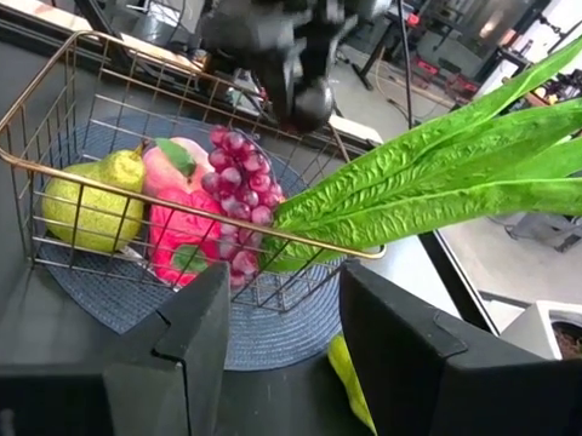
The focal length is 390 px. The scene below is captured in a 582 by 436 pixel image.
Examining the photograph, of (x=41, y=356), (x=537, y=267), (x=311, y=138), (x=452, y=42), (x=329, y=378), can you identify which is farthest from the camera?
(x=452, y=42)

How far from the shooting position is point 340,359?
0.351 m

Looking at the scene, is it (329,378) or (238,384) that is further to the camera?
(329,378)

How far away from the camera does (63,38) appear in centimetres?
54.4

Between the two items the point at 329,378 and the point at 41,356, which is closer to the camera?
the point at 41,356

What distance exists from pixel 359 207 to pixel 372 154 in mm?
39

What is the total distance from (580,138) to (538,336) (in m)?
0.153

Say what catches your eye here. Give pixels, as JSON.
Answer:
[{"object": "basket", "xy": [140, 199]}]

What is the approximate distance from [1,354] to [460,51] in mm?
4963

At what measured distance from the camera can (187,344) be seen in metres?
0.062

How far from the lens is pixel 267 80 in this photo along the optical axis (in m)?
0.332

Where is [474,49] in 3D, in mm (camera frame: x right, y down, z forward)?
(1922, -1784, 4299)

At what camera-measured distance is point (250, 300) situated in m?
0.375

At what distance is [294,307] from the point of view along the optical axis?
0.393 metres

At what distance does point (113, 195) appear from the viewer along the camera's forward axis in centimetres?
28.7

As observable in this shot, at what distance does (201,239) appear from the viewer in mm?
292

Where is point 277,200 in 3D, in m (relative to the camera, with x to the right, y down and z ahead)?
(-0.013, -0.015, 0.336)

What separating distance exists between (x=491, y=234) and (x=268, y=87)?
123.58 inches
